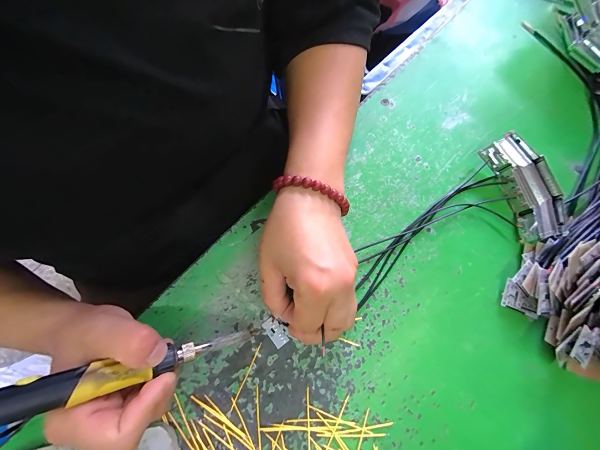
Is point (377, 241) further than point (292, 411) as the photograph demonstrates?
Yes

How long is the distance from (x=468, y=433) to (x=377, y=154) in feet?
0.82

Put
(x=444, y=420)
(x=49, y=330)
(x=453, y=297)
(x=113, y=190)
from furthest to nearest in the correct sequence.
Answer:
(x=113, y=190)
(x=453, y=297)
(x=444, y=420)
(x=49, y=330)

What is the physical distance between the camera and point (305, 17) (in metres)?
0.23

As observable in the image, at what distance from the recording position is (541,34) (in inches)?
12.98

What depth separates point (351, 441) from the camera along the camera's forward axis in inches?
8.26

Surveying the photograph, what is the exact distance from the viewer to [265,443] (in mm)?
212

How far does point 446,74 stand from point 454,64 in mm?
22

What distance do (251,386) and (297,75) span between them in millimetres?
273

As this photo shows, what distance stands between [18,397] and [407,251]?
278mm

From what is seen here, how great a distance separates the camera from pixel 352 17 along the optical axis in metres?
0.24

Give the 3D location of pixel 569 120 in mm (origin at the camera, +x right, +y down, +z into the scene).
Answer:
(294, -114, 300)

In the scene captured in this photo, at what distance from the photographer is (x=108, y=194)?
0.918 ft

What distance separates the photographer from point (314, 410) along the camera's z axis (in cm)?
21.7

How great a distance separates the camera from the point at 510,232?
25.5cm

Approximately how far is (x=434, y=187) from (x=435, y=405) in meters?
0.19

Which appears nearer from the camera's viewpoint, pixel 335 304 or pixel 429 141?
pixel 335 304

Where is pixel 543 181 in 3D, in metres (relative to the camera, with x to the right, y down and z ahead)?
(0.220, -0.039, 0.248)

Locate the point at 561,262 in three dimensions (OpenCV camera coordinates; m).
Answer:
(0.211, 0.030, 0.222)

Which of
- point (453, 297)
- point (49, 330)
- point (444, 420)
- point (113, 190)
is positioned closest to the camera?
point (49, 330)

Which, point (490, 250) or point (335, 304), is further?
point (490, 250)

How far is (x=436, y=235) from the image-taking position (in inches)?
10.23

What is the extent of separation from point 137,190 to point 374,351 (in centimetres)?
28.2
